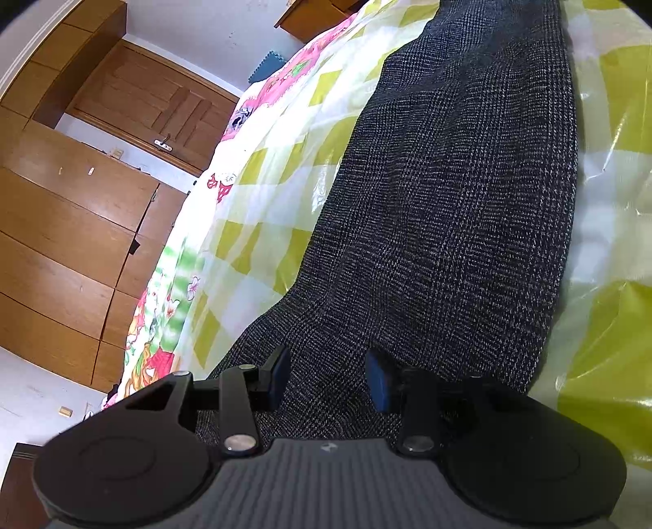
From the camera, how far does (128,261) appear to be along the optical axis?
1.812m

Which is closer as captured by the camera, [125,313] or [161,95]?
[125,313]

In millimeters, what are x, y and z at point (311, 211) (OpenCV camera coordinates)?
(-13, -54, 234)

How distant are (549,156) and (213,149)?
9.604ft

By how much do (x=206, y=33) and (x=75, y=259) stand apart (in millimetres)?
2054

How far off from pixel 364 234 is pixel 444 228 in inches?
2.08

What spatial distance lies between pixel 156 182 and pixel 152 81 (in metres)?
1.248

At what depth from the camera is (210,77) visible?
2331 millimetres

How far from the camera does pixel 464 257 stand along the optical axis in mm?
119

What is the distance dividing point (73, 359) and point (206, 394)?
2.493 meters

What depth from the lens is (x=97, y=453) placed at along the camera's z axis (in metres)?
0.045

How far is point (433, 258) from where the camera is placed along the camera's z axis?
131 millimetres

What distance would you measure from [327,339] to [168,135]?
287.4 cm

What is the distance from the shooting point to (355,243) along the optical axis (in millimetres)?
176

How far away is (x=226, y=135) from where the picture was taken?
94.8 centimetres

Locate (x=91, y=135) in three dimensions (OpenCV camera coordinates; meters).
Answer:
(-2.095, -1.289, 1.853)

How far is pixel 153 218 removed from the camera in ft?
6.147

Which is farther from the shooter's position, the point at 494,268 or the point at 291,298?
the point at 291,298

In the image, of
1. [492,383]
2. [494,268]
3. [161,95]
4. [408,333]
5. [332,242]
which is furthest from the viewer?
[161,95]

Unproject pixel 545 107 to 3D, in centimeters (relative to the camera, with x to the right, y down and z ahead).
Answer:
(9.6, -7.6, 9.2)

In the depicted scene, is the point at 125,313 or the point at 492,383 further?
the point at 125,313

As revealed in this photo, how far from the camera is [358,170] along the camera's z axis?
19.5 cm

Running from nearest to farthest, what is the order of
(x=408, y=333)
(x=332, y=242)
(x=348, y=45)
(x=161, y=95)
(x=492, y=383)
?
(x=492, y=383) < (x=408, y=333) < (x=332, y=242) < (x=348, y=45) < (x=161, y=95)
